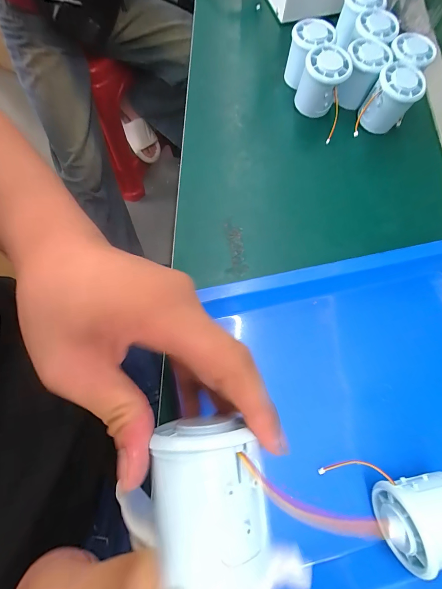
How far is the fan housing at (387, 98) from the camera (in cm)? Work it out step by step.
Edges: (417, 68), (363, 129)
Actual span ~ 10.6 cm
Apparent span = sqrt((417 - 363)**2 + (129 - 68)**2) = 81 px
Focal length ~ 280 px
Distance = focal length * actual span / apparent span = 280 * 10.6 / 81 = 36.6 cm
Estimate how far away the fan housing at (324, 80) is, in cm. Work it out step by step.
Edges: (339, 47), (299, 113)
Actual span ~ 10.2 cm
Apparent span = sqrt((339 - 299)**2 + (113 - 47)**2) = 77 px
Distance = focal length * actual span / apparent span = 280 * 10.2 / 77 = 37.1 cm
